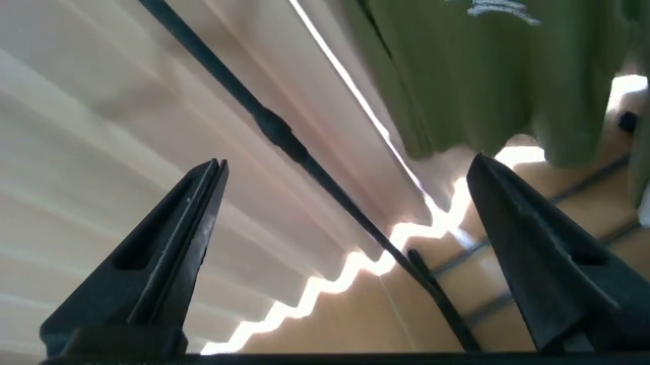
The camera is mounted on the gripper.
depth of point x=420, y=81
[mm] No need to be exact. Digits only. Answer: 591
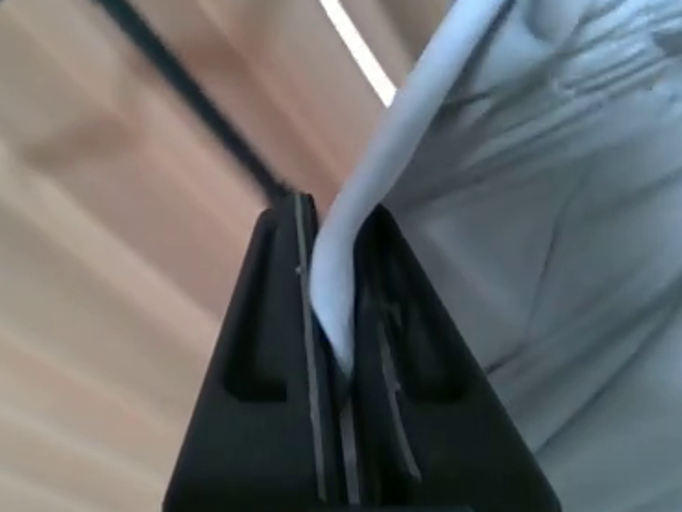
depth of point x=78, y=459
[mm] No need to be exact. Digits only. Answer: 1112
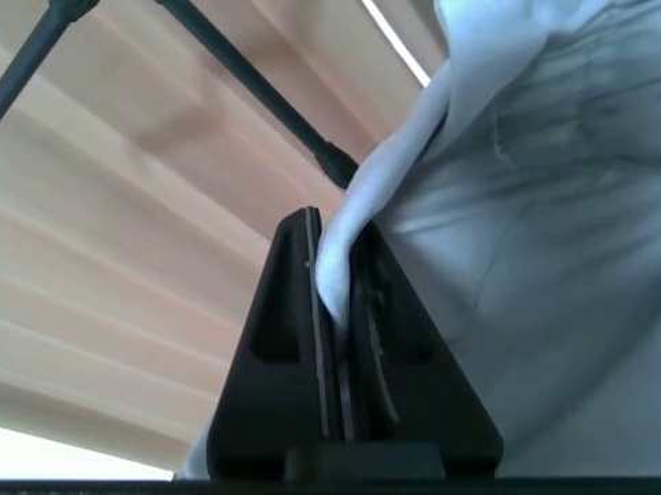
depth of point x=172, y=118
[mm] No need to be exact. Digits only. Answer: 692
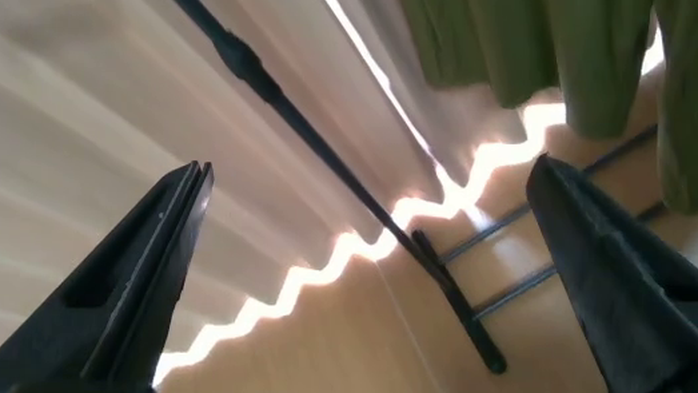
depth of point x=96, y=137
[mm] No need to be exact. Digits only. Answer: 748
